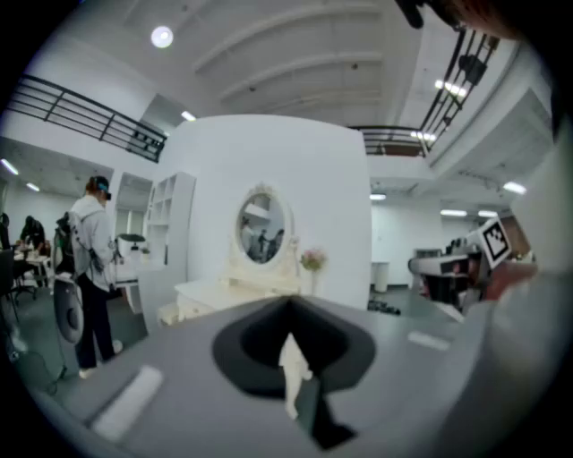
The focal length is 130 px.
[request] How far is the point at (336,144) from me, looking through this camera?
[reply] Approximately 0.9 meters.
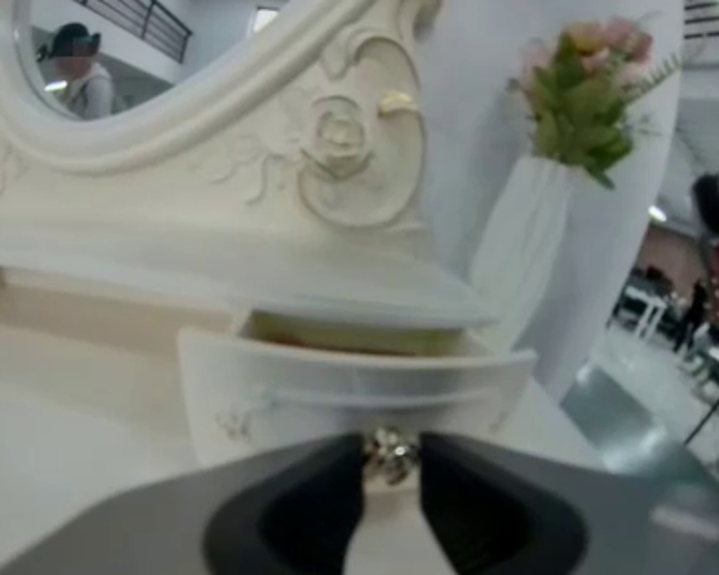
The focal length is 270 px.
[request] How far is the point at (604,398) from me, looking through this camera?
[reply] Approximately 1.8 meters.
